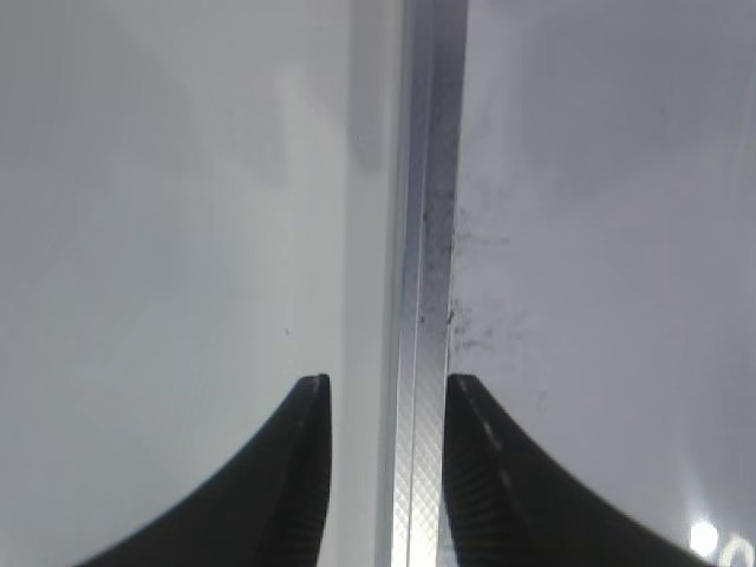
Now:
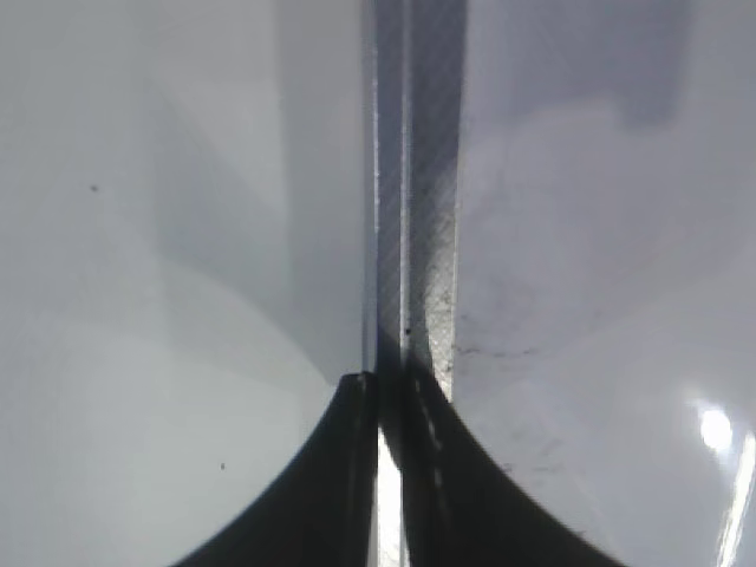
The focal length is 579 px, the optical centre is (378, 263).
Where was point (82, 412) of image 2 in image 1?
[200, 273]
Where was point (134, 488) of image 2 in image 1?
[226, 336]
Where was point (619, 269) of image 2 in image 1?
[562, 197]
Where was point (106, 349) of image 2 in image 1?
[224, 227]
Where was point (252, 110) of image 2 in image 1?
[335, 77]
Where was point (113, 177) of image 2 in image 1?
[246, 112]
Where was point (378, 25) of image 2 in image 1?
[414, 31]
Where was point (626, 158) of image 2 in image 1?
[563, 123]
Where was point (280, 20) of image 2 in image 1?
[357, 25]
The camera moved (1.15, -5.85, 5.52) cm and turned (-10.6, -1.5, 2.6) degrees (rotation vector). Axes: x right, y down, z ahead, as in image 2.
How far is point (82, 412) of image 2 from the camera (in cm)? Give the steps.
Same point in image 1: (200, 273)
Lens distortion: small
With the camera's turn undone = (200, 273) rotated by (10.6, 1.5, -2.6) degrees = (213, 173)
Shift in y = 173 - 412 = -239 px
Pixels from centre = 173 - 263 = -90 px
Depth = (focal length × move down - pixels from centre × move ahead) / shift = (579 × (-5.85) - (-90) × 5.52) / (-239) = (-3387.15 - (-496.8)) / (-239) = -2890.35 / (-239) = 12.1 cm
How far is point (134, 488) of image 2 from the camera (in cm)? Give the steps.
Same point in image 1: (226, 336)
Lens distortion: small
With the camera's turn undone = (226, 336) rotated by (10.6, 1.5, -2.6) degrees = (244, 235)
Shift in y = 235 - 488 = -253 px
Pixels from centre = 235 - 263 = -28 px
Depth = (focal length × move down - pixels from centre × move ahead) / shift = (579 × (-5.85) - (-28) × 5.52) / (-253) = (-3387.15 - (-154.56)) / (-253) = -3232.59 / (-253) = 12.8 cm
